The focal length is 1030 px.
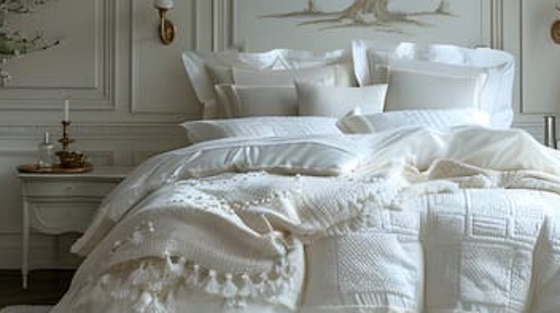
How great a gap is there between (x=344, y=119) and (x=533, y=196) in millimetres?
1485

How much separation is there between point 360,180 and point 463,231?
1.63 feet

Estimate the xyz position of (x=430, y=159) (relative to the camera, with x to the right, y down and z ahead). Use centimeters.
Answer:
(62, 1, 424)

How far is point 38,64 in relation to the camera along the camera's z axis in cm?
591

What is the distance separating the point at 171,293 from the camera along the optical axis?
352 centimetres

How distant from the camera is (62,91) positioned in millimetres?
5918

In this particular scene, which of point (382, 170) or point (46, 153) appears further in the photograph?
point (46, 153)

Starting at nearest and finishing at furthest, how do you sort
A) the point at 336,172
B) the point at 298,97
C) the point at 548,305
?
the point at 548,305, the point at 336,172, the point at 298,97

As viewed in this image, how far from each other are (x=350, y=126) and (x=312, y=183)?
1.20 metres

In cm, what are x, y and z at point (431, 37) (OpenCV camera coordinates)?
(86, -67, 579)

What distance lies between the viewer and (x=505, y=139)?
162 inches

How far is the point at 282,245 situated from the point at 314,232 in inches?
4.7

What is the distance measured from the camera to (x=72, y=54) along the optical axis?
19.4 ft

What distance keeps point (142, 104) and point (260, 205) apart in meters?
2.43

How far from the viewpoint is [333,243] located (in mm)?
3552

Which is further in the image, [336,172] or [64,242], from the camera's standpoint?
[64,242]

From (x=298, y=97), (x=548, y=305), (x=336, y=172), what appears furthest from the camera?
(x=298, y=97)

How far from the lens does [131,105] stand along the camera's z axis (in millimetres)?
5902

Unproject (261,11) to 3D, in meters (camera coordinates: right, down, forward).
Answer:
(-0.10, -0.82, 5.84)

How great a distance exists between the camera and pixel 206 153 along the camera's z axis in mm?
4334

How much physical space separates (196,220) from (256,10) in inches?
97.8

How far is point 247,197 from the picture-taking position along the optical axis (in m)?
3.70

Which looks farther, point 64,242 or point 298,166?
point 64,242
